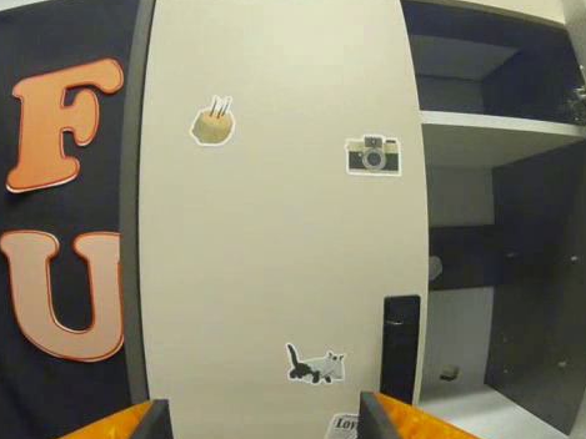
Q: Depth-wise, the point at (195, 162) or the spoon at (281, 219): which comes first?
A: I can't tell, because I don't see any spoon.
Q: How far is the point at (10, 162) to the point at (229, 51)? Roughly is fine.
A: 67 cm
Q: Give me the depth of the small cat sticker. Roughly is fine.
A: 33 cm
Q: camera-to-white shelf at (501, 130) minus camera-to-point at (139, 276)? Roughly is fine.
A: 6 cm
